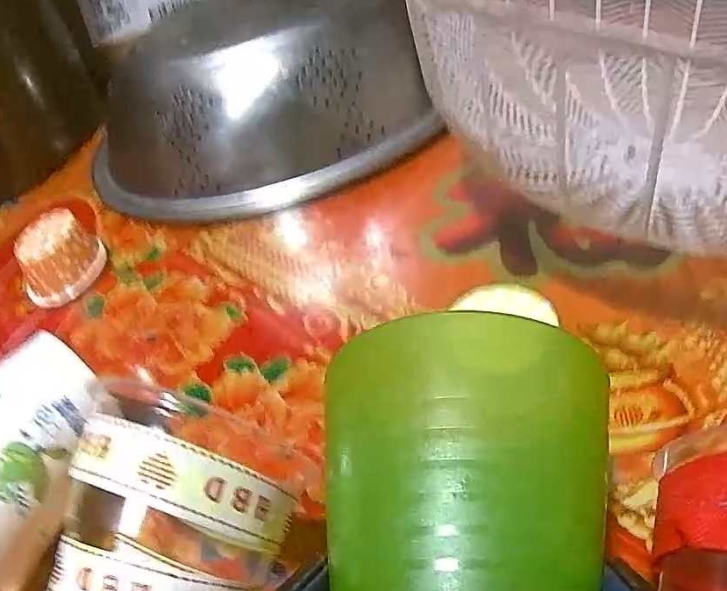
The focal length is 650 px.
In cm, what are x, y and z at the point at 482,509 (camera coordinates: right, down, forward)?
(2.0, 3.6, 10.6)

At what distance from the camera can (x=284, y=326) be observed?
0.27m

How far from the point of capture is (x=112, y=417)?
0.527 ft

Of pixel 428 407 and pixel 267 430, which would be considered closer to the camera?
pixel 428 407

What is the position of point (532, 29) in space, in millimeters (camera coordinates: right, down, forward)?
(44, -76, 167)

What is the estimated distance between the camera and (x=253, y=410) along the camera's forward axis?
24.3 cm

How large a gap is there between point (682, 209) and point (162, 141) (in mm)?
270

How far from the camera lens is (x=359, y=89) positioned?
0.34 meters

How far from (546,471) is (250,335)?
0.594ft

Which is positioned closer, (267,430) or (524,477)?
(524,477)

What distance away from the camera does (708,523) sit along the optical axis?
0.385 feet

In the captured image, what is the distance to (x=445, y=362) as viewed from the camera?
0.12 metres

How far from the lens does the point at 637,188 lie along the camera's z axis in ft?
0.61

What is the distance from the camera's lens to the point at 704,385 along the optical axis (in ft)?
0.68

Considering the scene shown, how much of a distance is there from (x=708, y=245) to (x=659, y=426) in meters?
0.06

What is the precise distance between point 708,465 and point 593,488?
35 mm

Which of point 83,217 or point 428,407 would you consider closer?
point 428,407
